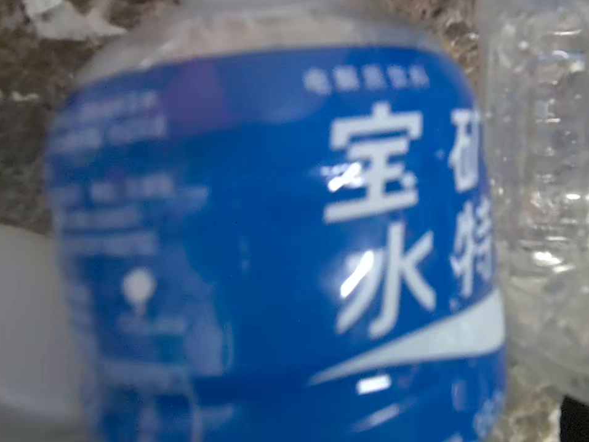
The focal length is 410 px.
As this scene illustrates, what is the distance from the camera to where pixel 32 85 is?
104 millimetres

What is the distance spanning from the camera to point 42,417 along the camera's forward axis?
0.073 meters

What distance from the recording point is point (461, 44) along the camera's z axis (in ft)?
0.311

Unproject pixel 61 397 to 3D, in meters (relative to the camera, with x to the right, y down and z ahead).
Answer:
(-0.035, 0.025, 0.075)

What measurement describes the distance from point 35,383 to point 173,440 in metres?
0.037

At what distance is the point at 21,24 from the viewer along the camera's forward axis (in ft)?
0.332

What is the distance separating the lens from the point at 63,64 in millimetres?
102

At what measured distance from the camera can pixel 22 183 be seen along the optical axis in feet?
0.354

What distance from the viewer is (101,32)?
0.100 meters

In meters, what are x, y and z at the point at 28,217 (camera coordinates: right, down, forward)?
(-0.060, -0.002, 0.109)

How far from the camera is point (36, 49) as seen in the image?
0.335ft

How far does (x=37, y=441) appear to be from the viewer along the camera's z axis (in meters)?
0.074

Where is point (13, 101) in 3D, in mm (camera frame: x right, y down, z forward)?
(-62, -26, 104)
